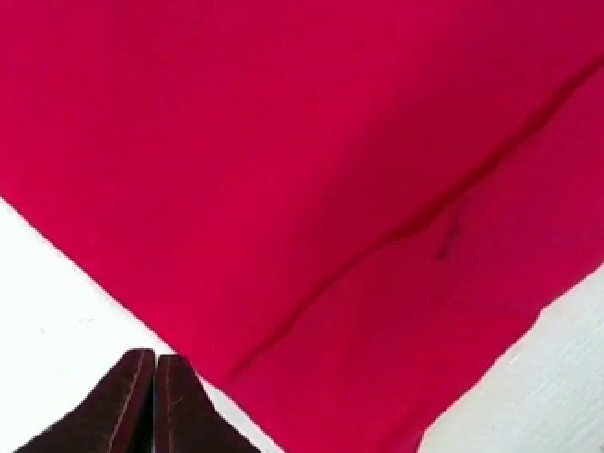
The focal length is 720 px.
### Please report the distance between the lens and the spot at (240, 372).
12.2in.

### Find the distance between the spot at (343, 452) and the camera.
12.3in.

### What is the distance between the camera and the spot at (59, 448)?
3.4in.

